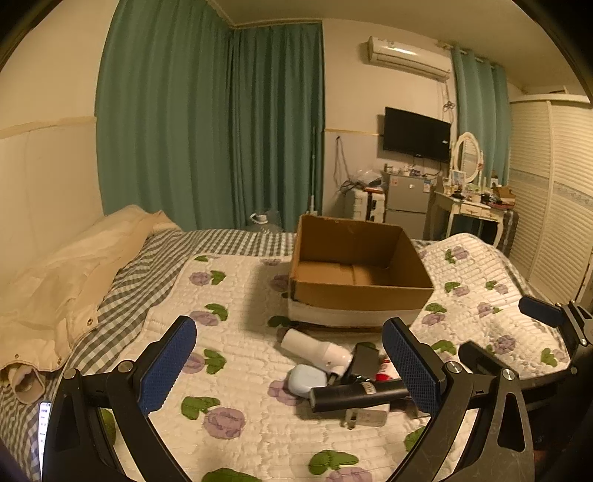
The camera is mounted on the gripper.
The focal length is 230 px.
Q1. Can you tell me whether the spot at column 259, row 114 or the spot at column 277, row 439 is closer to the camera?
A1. Looks like the spot at column 277, row 439.

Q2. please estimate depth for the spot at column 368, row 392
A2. 0.7 feet.

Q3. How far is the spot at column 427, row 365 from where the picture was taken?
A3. It's 0.2 feet away.

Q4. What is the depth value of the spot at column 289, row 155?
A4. 6.8 feet, roughly.

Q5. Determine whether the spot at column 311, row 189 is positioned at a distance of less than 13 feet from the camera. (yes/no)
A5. Yes.

